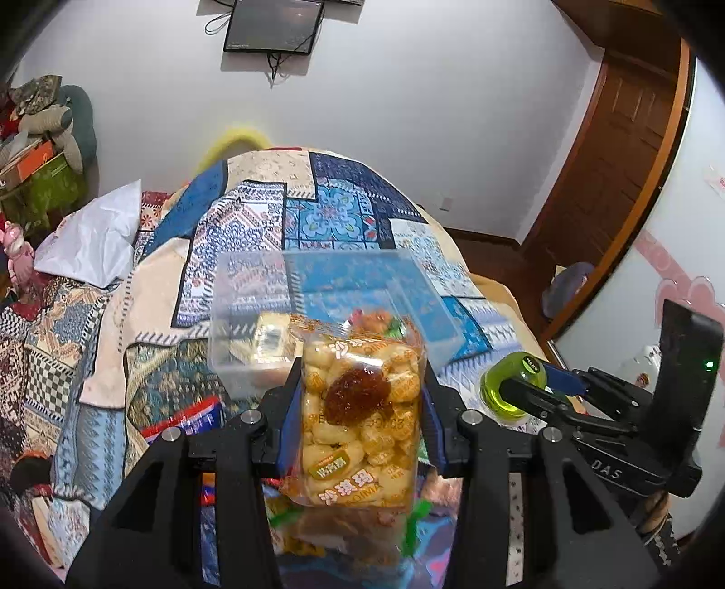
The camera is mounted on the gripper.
[request] Give me the depth of the point at x=370, y=285. I need it in cm. Round it.
[reply] 43 cm
[request] Give me the depth of the point at x=177, y=172. I need it in cm. Round it.
[reply] 112 cm
[request] Give me the depth of the point at x=326, y=127. I need it in cm. Round it.
[reply] 121 cm
[request] Give me the depth of the point at x=497, y=220. I need it in cm. Round it.
[reply] 194 cm
[request] Give me the depth of the point at x=353, y=181. I need it in cm. Round it.
[reply] 62 cm
